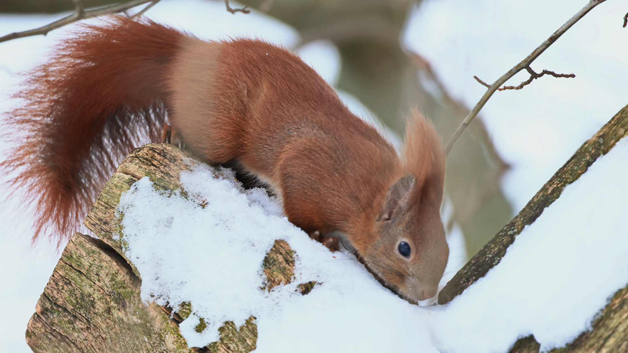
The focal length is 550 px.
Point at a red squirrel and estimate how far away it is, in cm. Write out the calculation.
Position in the image: (230, 129)
Edge pixels: (26, 82), (441, 201)
Size in pixels = sqrt((441 - 26)**2 + (201 - 82)**2) = 432 px
Actual size ~ 26.5 cm
Depth = focal length * actual size / size in pixels = 550 * 26.5 / 432 = 33.7 cm
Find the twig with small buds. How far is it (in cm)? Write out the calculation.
Position in the image: (529, 80)
Edge pixels: (478, 81), (574, 75)
Size in pixels = sqrt((574 - 478)**2 + (81 - 75)**2) = 96 px
Actual size ~ 5.2 cm
Depth = focal length * actual size / size in pixels = 550 * 5.2 / 96 = 29.8 cm
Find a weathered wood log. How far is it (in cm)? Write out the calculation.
Position in the image: (114, 279)
Edge pixels: (29, 325), (285, 242)
Size in pixels = sqrt((285 - 29)**2 + (325 - 242)**2) = 269 px
Actual size ~ 14.1 cm
Depth = focal length * actual size / size in pixels = 550 * 14.1 / 269 = 28.8 cm
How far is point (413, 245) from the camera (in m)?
0.285
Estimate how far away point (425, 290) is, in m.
0.283
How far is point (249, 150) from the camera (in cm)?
33.3
